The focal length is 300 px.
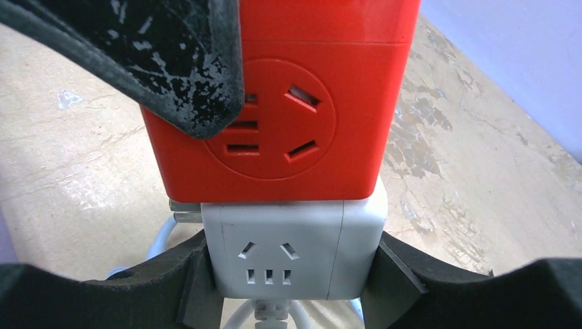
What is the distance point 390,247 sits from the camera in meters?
0.10

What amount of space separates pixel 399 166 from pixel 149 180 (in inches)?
10.00

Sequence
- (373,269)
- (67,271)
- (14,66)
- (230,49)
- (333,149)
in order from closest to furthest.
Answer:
(230,49), (333,149), (373,269), (67,271), (14,66)

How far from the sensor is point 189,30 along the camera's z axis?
45 millimetres

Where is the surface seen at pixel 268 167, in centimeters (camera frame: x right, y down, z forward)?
(-0.7, 0.0, 7.3)

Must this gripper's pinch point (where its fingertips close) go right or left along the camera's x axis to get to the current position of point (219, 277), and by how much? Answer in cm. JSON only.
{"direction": "left", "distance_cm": 2.4}

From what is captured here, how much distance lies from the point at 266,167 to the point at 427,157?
332 millimetres

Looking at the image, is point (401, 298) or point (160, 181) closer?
point (401, 298)

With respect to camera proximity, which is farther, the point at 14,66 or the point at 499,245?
the point at 499,245

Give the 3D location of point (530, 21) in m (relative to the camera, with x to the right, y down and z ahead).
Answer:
(0.364, -0.229, 0.459)

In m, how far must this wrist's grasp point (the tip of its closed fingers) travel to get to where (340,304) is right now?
0.14

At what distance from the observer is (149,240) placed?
0.22 meters

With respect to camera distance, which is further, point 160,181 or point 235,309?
point 160,181

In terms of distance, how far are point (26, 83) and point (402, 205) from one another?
35.1cm

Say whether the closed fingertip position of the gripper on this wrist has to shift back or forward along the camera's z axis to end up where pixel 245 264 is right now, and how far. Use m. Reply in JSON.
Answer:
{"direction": "back", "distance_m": 0.051}

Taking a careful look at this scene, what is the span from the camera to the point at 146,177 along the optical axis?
234 mm

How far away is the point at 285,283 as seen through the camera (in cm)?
10.3

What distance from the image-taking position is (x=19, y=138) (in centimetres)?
21.4

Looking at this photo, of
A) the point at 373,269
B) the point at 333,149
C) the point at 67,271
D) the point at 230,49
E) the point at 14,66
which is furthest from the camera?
the point at 14,66

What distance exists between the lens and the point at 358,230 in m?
0.09

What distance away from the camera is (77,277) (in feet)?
0.63

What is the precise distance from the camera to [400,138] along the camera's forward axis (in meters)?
0.36

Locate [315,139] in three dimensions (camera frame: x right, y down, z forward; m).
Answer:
(0.004, -0.007, 0.070)

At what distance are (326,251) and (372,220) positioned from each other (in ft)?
0.06

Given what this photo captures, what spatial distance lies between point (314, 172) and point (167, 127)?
36 millimetres

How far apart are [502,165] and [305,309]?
13.68 inches

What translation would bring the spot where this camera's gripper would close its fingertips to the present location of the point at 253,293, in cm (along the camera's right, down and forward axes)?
(-1.3, 1.9, -4.2)
